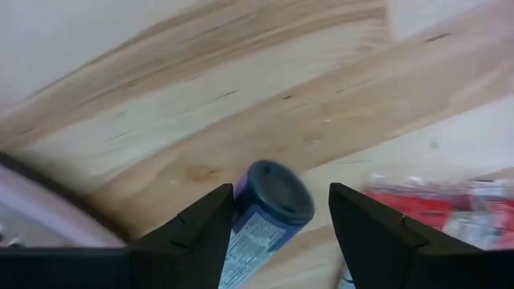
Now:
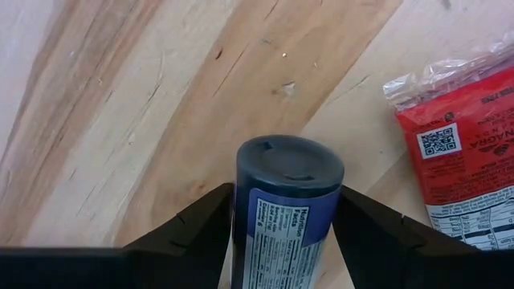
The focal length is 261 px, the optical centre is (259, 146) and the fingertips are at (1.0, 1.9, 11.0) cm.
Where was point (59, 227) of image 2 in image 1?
[75, 145]
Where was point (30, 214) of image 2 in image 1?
[59, 123]
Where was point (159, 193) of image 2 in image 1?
[177, 160]
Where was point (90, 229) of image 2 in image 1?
[100, 159]
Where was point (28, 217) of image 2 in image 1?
[55, 125]
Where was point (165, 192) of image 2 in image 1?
[183, 162]
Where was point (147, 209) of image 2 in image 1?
[160, 166]
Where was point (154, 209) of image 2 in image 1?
[165, 169]
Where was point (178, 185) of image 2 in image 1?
[196, 162]
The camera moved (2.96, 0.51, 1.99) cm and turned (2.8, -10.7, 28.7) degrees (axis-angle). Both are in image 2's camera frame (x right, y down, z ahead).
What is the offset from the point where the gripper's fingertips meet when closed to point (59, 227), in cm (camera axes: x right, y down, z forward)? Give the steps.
In image 1: (75, 145)
Lens distortion: small
Without the rotation = (75, 145) rotated by (-2.8, 10.7, -28.7) degrees = (160, 226)
Parallax in x = 160 - 59 = 101 px
Pixels from centre = 160 - 259 = -99 px
Depth = (focal length * move right - pixels from centre * move ahead) / parallax = (261 * 2.96 - (-99) * 1.99) / 101 = (772.56 - (-197.01)) / 101 = 969.57 / 101 = 9.6 cm
Right of the camera = (x - centre x) * depth / focal length = (59 - 259) * 9.6 / 261 = -7.4 cm
Down from the camera = (y - centre y) * depth / focal length = (227 - 146) * 9.6 / 261 = 3.0 cm
Offset = (right, down, depth) - fingertips = (-7.4, 3.0, 9.6) - (1.0, 1.9, 11.0) = (-8.4, 1.1, -1.4) cm
Between the fingers? no
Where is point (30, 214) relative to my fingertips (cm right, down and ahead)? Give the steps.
In image 1: (59, 123)
Lens distortion: small
Without the rotation = (59, 123) rotated by (-2.8, 10.7, -28.7) degrees = (140, 214)
Parallax in x = 140 - 30 = 110 px
Pixels from centre = 140 - 259 = -119 px
Depth = (focal length * move right - pixels from centre * move ahead) / parallax = (261 * 2.96 - (-119) * 1.99) / 110 = (772.56 - (-236.81)) / 110 = 1009.37 / 110 = 9.2 cm
Right of the camera = (x - centre x) * depth / focal length = (30 - 259) * 9.2 / 261 = -8.1 cm
Down from the camera = (y - centre y) * depth / focal length = (214 - 146) * 9.2 / 261 = 2.4 cm
Offset = (right, down, depth) - fingertips = (-8.1, 2.4, 9.2) - (1.0, 1.9, 11.0) = (-9.1, 0.5, -1.8) cm
Between the fingers? no
